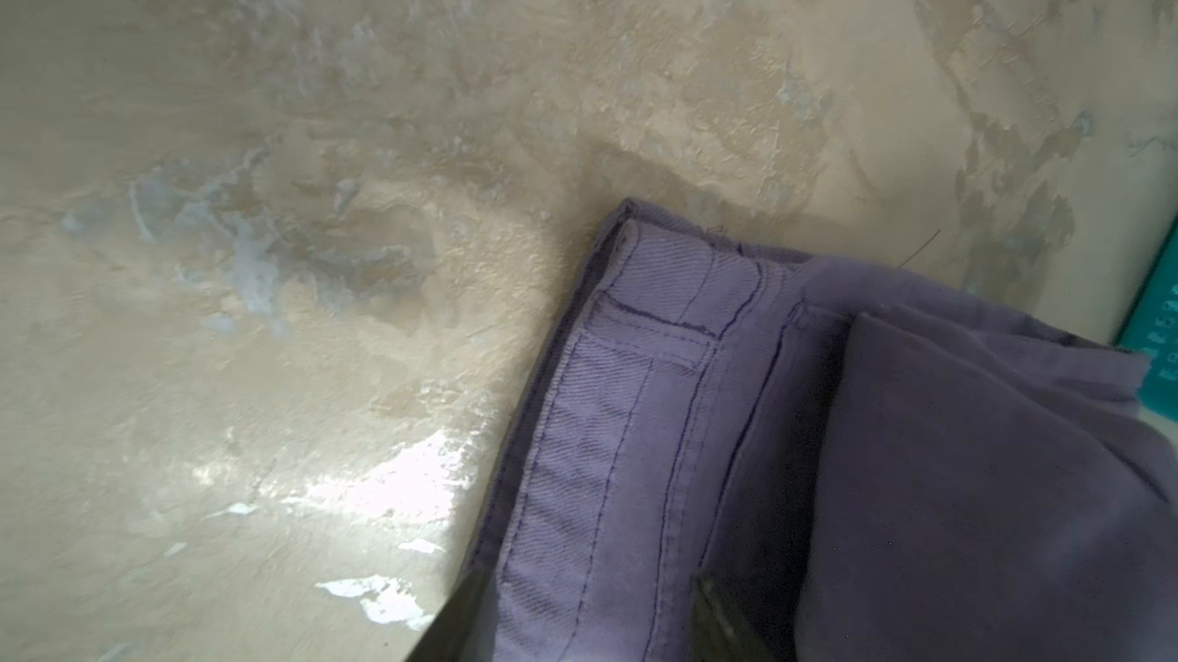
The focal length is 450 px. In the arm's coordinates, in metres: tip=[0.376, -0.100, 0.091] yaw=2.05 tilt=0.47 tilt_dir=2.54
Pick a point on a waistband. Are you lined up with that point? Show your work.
Waistband: at (599, 472)
Spot straight below the gripper: (518, 452)
Error right in the image: about 0.029 m
Error up in the image: about -0.012 m
Image right, in the arm's axes = (cos(yaw), sin(yaw)) = (cos(2.05), sin(2.05)) = (-0.461, 0.887)
Image up, in the arm's axes = (-sin(yaw), cos(yaw)) = (-0.887, -0.461)
Move = error right * image right + error up * image up = 0.029 * (-0.461, 0.887) + (-0.012) * (-0.887, -0.461) = (-0.003, 0.031) m
New position = tip + move = (0.376, -0.100) + (-0.003, 0.031) = (0.373, -0.069) m
Distance to move = sqrt((-0.003)^2 + 0.031^2) = 0.031 m
Lined up (within 0.02 m)? 0.031 >= 0.02, so no
